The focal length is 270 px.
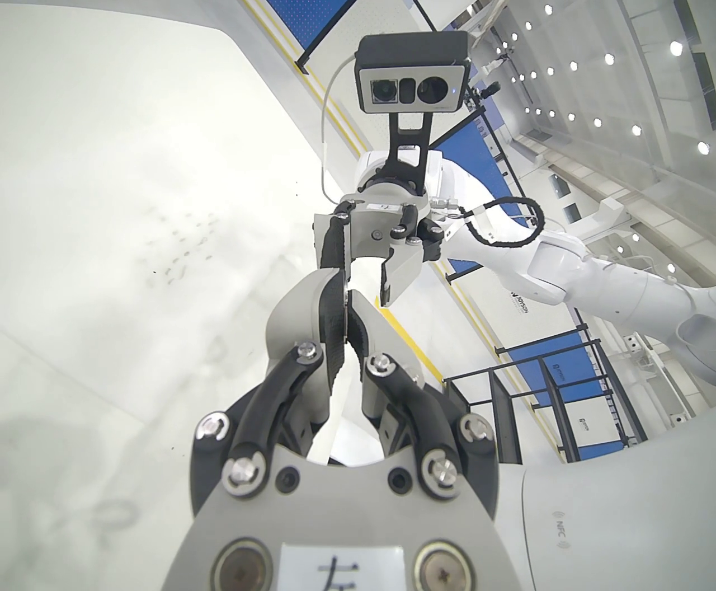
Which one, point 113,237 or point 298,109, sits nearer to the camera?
point 113,237

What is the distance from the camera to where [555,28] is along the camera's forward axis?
4.383 meters

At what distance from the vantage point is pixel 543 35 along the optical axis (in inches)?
184.86

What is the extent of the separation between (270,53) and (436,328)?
2852 mm

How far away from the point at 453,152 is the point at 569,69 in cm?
482.2

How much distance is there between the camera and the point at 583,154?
5134 millimetres

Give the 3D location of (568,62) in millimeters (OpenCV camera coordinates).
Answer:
(4176, -4392, 4541)

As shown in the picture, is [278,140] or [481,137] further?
[481,137]

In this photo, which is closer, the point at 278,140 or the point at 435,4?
the point at 278,140

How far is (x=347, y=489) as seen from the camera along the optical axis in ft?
0.190

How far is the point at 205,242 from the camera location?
0.964ft

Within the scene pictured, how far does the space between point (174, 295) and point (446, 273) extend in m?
3.490

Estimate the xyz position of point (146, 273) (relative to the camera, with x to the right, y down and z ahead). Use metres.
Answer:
(-0.182, -0.020, 0.235)

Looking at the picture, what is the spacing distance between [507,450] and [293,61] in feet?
11.926

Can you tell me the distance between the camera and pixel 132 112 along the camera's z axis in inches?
10.83

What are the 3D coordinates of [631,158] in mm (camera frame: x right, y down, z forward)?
(5115, -2474, 4359)

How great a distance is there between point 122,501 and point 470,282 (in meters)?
3.820

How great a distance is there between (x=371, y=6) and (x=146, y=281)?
304.6 cm

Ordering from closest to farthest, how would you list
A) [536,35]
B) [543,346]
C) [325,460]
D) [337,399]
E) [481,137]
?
1. [325,460]
2. [337,399]
3. [481,137]
4. [543,346]
5. [536,35]

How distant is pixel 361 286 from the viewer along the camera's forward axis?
0.546 metres

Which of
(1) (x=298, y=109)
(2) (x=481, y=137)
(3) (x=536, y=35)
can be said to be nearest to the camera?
(1) (x=298, y=109)

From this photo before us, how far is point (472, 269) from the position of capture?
3.261 meters

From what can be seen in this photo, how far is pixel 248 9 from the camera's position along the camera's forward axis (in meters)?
2.104
